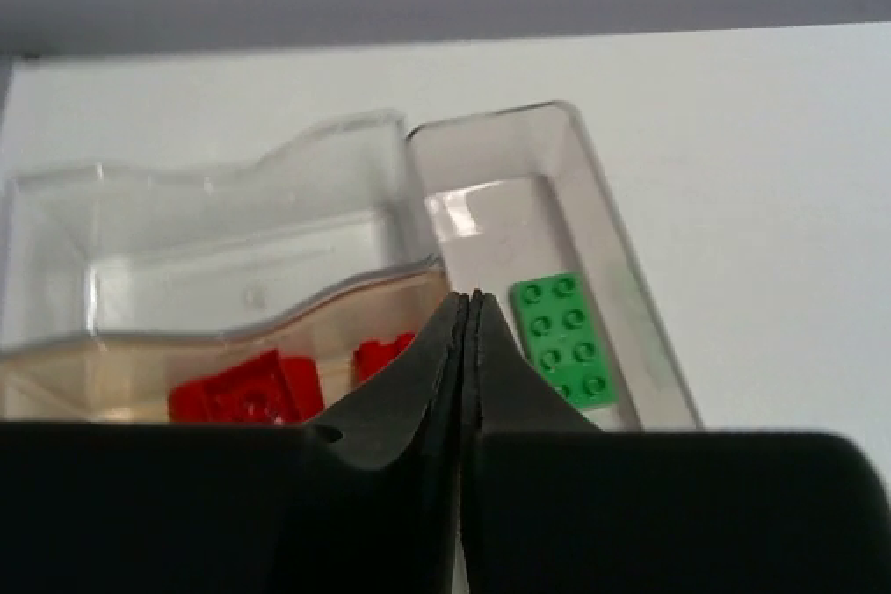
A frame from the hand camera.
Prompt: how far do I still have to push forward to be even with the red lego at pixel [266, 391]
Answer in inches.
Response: 1.5 in.

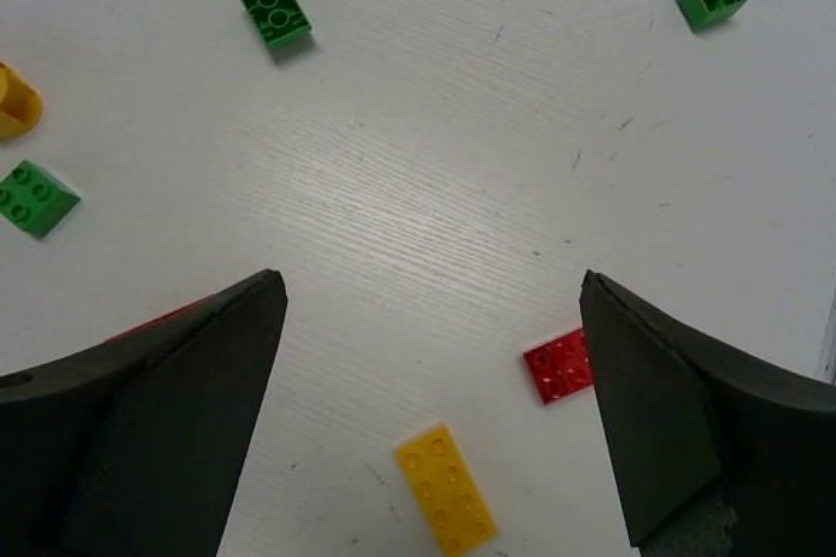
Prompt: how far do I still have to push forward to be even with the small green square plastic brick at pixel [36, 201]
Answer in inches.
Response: 5.2 in.

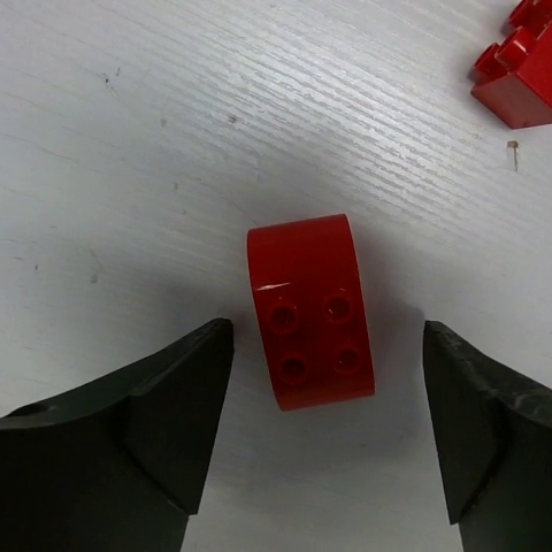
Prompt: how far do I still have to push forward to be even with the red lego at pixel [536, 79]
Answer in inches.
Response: 1.1 in.

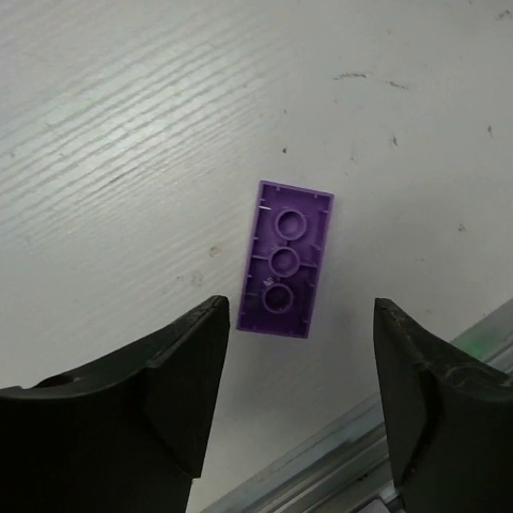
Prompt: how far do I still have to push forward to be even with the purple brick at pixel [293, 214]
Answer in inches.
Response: 1.9 in.

